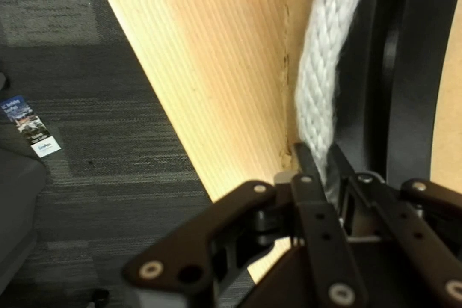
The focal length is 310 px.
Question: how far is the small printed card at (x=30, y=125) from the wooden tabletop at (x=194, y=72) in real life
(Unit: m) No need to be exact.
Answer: Somewhere around 1.19 meters.

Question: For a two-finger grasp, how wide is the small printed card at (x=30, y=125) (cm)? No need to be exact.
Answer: I'd estimate 9 centimeters.

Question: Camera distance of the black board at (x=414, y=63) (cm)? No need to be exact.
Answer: About 15 centimeters.

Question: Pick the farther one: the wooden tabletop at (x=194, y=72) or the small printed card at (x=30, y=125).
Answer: The small printed card is the farther one.

